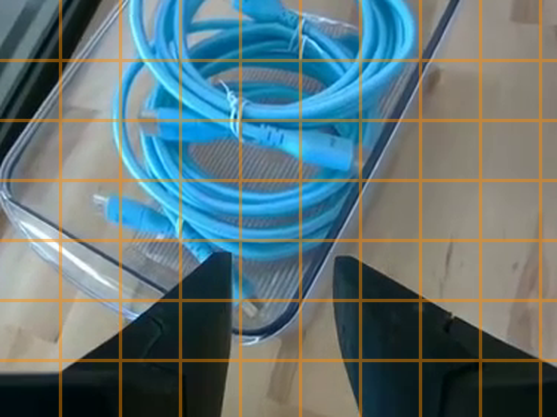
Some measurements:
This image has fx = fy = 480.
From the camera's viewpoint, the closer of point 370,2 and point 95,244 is point 370,2.
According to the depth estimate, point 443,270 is 270 mm from the camera.
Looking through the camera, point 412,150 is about 300 mm away.
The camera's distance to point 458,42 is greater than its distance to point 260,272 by 52 mm.
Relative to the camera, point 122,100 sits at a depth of 248 mm.
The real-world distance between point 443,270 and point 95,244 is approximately 212 mm.
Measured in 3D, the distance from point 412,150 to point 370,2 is 91 mm.
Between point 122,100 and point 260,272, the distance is 121 mm.
